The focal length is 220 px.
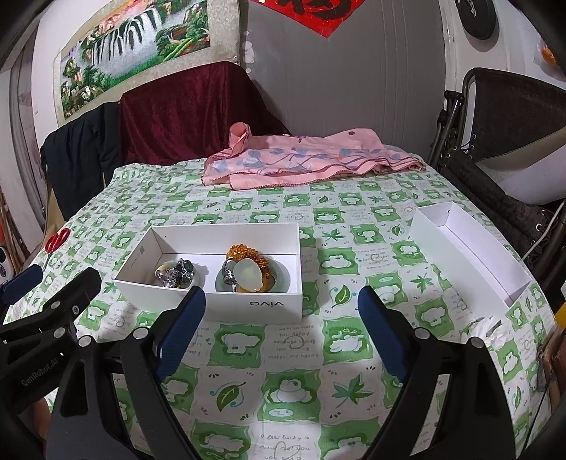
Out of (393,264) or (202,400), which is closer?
(202,400)

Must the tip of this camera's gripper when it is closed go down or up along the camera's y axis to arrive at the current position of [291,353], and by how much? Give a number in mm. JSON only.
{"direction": "down", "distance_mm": 61}

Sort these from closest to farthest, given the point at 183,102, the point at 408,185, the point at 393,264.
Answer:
the point at 393,264, the point at 408,185, the point at 183,102

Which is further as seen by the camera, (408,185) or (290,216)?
(408,185)

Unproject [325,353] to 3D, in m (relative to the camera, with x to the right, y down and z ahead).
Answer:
(0.036, 0.097, 0.153)

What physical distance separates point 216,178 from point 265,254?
232 mm

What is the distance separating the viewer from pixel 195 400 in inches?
4.72

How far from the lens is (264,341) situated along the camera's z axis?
0.166 m

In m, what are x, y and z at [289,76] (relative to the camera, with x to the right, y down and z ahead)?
(0.029, -0.529, 0.599)

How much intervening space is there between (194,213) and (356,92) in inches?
26.07

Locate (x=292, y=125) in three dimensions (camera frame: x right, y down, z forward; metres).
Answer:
(0.040, -0.378, 0.705)

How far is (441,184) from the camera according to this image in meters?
0.387

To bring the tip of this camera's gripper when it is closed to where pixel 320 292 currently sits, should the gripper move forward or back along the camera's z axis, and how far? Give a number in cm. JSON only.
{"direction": "forward", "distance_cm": 7.5}

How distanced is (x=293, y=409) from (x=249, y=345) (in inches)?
2.59

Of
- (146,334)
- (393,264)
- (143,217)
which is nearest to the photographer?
(146,334)

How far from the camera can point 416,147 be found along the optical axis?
680 mm

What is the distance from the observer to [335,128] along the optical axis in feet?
2.278

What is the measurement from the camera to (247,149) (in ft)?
1.888

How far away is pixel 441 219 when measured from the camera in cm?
26.5

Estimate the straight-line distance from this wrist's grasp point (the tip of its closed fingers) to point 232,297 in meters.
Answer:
0.050

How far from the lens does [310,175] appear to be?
0.406 m

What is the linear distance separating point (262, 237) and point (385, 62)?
76.2 centimetres

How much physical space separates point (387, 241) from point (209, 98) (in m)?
0.540

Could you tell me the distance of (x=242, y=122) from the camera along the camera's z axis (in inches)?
21.65

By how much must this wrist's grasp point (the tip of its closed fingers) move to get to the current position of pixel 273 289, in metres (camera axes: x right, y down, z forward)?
(-0.009, 0.019, 0.080)

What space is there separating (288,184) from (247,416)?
0.359 m

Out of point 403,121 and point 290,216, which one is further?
point 403,121
